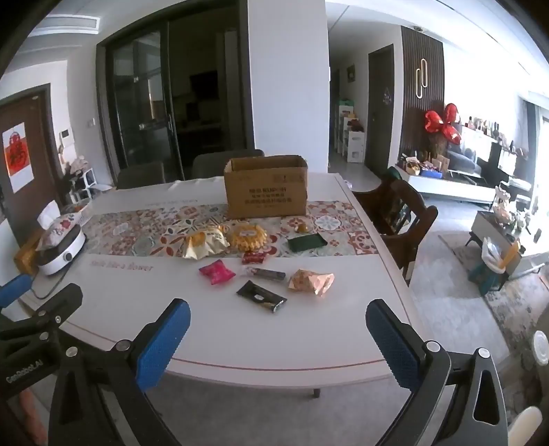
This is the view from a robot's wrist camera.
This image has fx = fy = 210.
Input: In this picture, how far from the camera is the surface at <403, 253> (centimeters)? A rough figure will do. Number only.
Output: 60
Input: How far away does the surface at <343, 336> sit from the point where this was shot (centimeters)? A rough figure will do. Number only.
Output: 31
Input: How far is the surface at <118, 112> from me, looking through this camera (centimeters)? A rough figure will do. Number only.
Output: 151
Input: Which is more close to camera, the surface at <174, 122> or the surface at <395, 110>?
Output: surface at <174, 122>
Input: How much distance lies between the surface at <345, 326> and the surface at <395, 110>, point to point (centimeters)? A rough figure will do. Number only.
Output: 289
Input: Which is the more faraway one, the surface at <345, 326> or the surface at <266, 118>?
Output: surface at <266, 118>
